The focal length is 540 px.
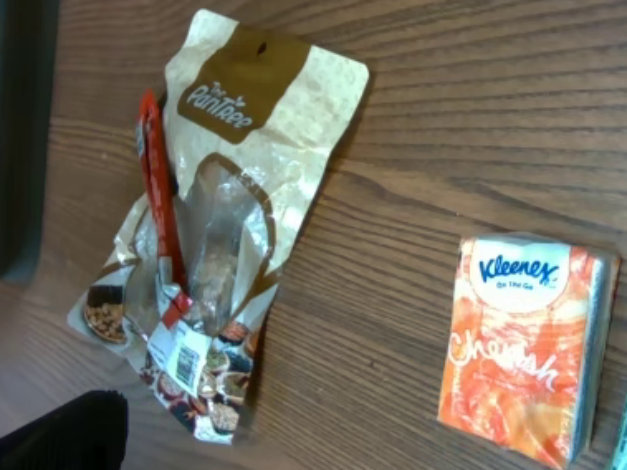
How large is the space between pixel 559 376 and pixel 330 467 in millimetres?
147

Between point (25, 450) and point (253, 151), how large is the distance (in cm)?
20.5

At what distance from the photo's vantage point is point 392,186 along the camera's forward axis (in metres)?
0.246

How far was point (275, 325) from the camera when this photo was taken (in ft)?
0.991

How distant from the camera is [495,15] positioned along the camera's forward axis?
20.9cm

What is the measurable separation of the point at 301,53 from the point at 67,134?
27.9cm

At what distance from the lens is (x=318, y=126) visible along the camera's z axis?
0.257 metres

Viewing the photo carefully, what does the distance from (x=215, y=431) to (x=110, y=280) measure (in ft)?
0.427

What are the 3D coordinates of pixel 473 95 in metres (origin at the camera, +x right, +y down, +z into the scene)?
(0.067, -0.059, 0.217)

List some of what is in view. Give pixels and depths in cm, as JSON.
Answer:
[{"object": "small printed snack packet", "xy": [184, 368], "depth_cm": 30.7}, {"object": "tan PanTree pouch", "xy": [250, 111], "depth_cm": 28.6}, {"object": "orange Kleenex pack", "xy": [525, 341], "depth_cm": 17.5}]

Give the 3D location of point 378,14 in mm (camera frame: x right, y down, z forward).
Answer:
(31, -105, 251)

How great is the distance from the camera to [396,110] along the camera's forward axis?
0.244 metres

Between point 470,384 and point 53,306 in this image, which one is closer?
point 470,384

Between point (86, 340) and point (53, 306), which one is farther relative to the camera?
point (53, 306)

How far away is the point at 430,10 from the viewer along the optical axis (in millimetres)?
230

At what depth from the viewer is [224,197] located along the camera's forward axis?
29.1 centimetres

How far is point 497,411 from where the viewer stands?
7.27 inches
